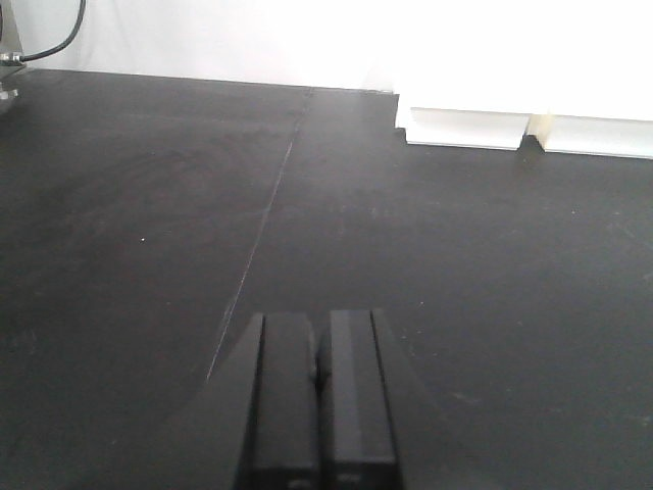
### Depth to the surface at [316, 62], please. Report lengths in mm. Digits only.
774

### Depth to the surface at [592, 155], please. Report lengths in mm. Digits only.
589

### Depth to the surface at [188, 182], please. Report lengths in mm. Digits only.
502

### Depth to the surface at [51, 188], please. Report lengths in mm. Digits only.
483

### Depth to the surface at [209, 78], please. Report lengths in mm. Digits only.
801

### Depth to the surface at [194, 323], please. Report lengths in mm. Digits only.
336

